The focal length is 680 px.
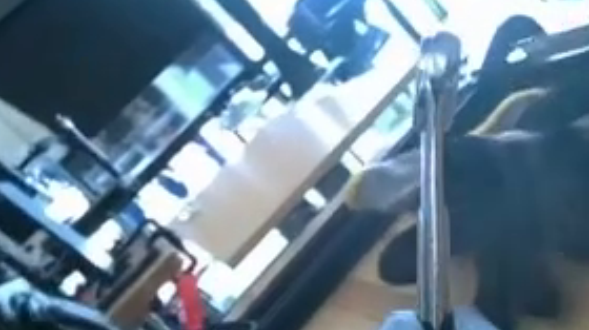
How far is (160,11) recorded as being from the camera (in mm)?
4556

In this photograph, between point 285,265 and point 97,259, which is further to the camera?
point 97,259

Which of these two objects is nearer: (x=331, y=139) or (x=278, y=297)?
(x=278, y=297)

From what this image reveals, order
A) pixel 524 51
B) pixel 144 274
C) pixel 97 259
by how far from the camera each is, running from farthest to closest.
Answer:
pixel 97 259
pixel 144 274
pixel 524 51

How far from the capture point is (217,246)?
67.71 inches

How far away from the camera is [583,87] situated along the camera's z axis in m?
0.390

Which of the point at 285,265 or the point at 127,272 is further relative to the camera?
the point at 127,272

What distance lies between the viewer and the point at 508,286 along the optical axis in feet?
0.955

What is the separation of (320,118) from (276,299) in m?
1.537

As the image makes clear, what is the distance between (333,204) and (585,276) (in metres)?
0.336

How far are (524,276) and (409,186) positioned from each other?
11.0cm

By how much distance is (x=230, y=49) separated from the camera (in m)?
4.439

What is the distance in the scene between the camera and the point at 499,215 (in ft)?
1.032

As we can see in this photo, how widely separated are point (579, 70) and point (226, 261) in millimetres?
1200

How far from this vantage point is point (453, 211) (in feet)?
1.119

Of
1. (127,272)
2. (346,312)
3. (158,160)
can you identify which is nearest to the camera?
(346,312)

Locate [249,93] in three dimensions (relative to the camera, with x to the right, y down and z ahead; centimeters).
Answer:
(-25.5, -42.0, 424.4)

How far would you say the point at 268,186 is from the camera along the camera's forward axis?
186.8cm

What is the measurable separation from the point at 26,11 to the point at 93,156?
109.0 centimetres

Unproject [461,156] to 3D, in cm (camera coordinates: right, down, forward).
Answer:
(8.3, -0.4, 33.7)

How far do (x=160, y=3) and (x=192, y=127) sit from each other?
2.783ft

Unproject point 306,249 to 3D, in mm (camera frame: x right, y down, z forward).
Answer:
(10, 67, 545)

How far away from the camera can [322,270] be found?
49.0 cm
